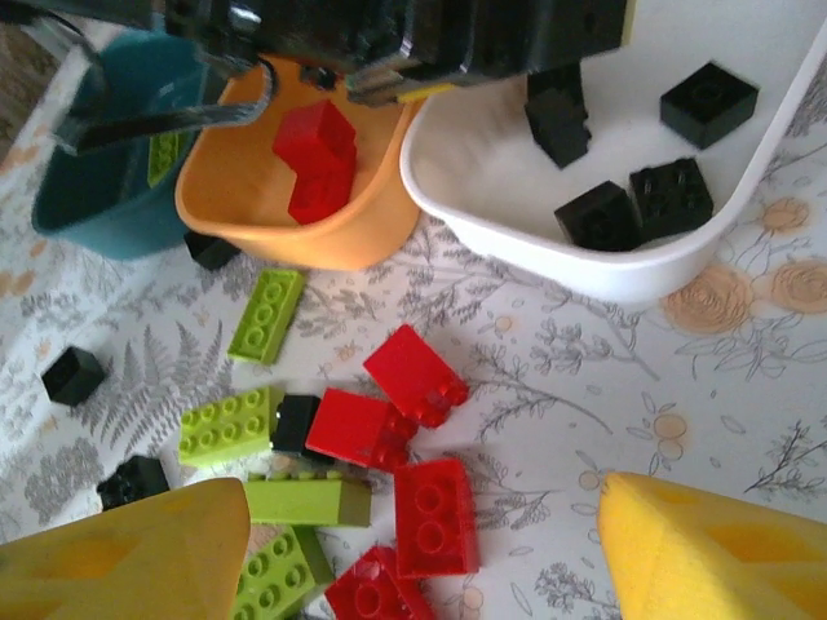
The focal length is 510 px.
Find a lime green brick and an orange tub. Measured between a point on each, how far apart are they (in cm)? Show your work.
Lime green brick: pixel (268, 313), depth ≈ 33.2 cm
Orange tub: pixel (234, 190), depth ≈ 36.4 cm
Offset in the image plane ≈ 9.5 cm
Depth offset = 36.4 - 33.2 = 3.2 cm
Total distance = √(offset in the image plane² + depth offset²) = √(9.5² + 3.2²) = 10.0 cm
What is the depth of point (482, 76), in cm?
14.7
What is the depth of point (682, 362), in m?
0.230
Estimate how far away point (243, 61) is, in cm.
15.4
